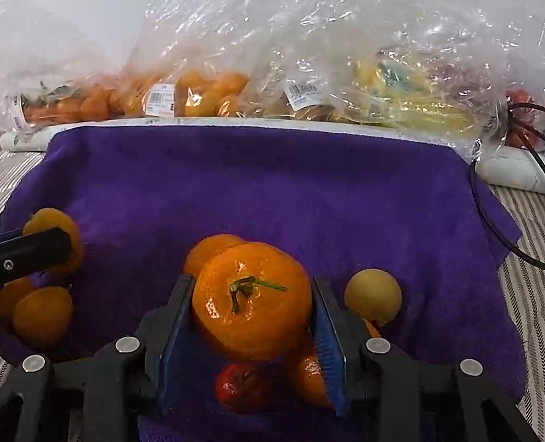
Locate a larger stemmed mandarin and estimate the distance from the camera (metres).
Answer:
(253,305), 0.099 metres

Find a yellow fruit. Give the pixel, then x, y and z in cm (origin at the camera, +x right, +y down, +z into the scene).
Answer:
(373,295), at (4.5, 3.4, 13.6)

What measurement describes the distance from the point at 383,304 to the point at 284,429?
0.07 m

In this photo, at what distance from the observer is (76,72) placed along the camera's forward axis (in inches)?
13.59

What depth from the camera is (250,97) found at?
0.938ft

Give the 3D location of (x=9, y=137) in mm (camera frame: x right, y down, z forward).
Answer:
(-374, -115, 333)

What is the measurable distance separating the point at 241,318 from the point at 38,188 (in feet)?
0.76

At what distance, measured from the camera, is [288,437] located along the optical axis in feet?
0.37

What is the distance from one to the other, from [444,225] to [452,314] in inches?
2.34

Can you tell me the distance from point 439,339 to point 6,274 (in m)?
0.20

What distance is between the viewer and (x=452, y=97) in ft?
0.64

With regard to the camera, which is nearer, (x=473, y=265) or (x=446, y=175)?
(x=473, y=265)

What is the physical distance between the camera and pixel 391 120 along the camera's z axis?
0.22 metres

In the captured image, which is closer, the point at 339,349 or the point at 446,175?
the point at 339,349

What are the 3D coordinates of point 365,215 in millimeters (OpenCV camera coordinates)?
(59, -3, 199)

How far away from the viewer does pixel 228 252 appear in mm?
112

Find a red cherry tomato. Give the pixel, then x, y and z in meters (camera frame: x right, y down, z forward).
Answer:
(242, 388), at (-0.011, 0.068, 0.117)

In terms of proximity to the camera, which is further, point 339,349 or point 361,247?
point 361,247

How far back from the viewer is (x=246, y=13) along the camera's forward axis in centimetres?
28.0

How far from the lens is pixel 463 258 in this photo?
14.1 centimetres
